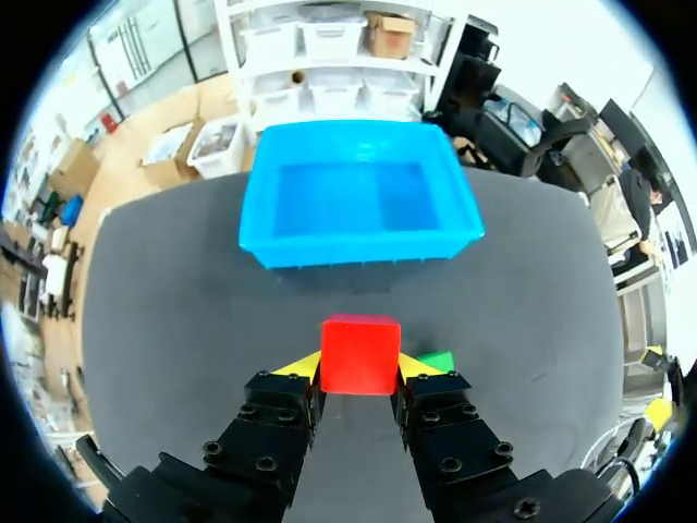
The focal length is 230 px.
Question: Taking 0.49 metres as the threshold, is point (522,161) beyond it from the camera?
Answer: yes

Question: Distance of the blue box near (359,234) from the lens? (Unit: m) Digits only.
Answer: 0.186

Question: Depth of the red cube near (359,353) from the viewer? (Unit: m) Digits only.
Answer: 0.098

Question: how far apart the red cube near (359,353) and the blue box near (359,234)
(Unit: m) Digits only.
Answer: 0.110

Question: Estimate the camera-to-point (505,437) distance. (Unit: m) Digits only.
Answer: 0.192

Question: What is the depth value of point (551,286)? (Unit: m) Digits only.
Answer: 0.274

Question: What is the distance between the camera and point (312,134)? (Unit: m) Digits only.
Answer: 0.247

